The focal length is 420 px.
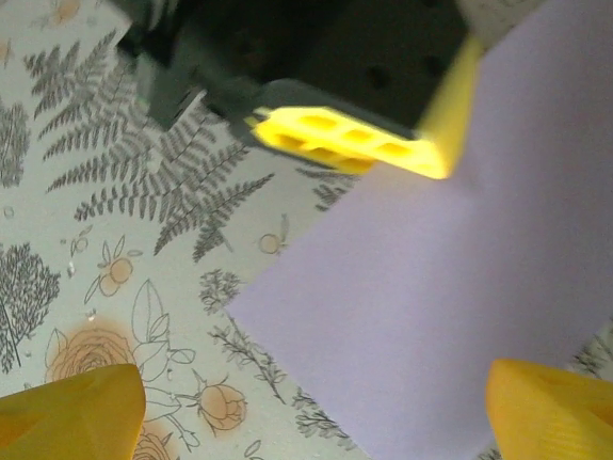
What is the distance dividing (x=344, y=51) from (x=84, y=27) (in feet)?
0.647

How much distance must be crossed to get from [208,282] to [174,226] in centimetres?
3.0

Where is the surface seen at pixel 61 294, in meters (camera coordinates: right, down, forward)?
(-0.109, 0.028, 0.184)

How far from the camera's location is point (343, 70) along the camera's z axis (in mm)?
90

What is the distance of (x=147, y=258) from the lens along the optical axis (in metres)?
0.182

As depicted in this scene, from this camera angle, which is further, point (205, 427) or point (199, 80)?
point (205, 427)

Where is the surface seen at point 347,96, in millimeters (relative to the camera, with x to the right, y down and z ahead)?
(9, -29, 90)

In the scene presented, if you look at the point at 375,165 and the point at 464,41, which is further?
the point at 375,165

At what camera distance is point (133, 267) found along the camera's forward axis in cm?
18.2

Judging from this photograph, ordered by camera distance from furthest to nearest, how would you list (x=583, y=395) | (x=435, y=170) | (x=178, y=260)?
(x=178, y=260), (x=435, y=170), (x=583, y=395)

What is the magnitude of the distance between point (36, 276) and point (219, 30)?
0.524 feet

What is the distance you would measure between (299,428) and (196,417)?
4.0 centimetres

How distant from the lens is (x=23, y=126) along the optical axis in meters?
0.212

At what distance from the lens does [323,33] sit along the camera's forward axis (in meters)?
0.088

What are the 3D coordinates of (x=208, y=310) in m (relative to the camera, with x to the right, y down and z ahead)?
(-0.040, 0.033, 0.171)

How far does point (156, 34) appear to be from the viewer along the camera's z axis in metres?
0.099

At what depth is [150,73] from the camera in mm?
109

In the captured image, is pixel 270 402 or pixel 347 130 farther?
pixel 270 402

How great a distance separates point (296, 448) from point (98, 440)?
0.306 feet

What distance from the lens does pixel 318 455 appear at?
0.151 meters

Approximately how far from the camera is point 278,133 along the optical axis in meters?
0.117

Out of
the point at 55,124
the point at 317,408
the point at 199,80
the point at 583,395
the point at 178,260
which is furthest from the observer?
the point at 55,124

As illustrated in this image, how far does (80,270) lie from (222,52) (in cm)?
14.1
